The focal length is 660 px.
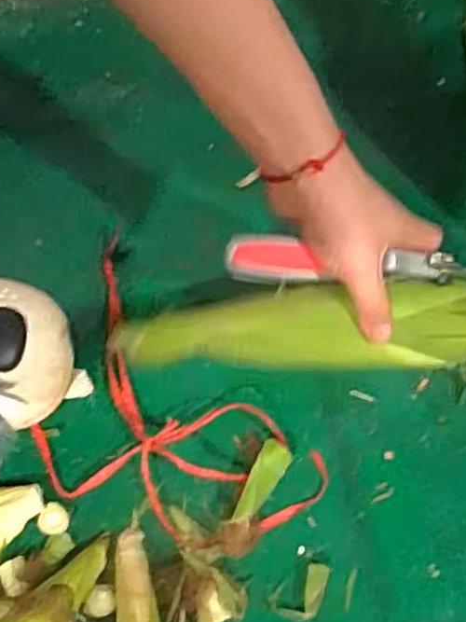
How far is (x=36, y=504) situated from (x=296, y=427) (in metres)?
0.206

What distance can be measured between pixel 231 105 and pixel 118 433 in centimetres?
26.9

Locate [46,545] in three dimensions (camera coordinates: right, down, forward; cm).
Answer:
(-13.7, 17.2, 47.0)

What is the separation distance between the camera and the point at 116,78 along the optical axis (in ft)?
2.100

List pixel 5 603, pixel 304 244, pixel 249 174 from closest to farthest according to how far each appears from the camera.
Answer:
pixel 304 244 < pixel 5 603 < pixel 249 174

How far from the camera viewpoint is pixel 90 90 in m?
0.646

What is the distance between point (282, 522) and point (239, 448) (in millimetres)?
65

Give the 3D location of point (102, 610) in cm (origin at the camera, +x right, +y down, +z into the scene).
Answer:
(-9.3, 21.4, 45.4)

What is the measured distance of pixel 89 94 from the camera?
0.646 meters

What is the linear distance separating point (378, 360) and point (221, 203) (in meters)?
0.239

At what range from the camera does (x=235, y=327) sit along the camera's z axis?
41.0 centimetres

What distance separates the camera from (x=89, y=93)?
647mm

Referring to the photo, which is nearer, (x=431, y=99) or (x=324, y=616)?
(x=324, y=616)

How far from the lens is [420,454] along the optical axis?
20.32 inches

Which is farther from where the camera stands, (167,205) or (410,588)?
(167,205)

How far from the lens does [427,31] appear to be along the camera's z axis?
66.7 centimetres

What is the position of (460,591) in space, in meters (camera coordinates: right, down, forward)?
(0.171, 0.211, 0.476)

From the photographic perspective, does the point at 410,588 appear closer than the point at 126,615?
No

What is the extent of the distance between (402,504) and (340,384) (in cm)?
10.5

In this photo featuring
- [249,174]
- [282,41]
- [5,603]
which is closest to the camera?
[282,41]

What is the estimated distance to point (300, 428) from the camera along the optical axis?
0.518m

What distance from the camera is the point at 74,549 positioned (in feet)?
1.551

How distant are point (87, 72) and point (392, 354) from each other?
16.56 inches
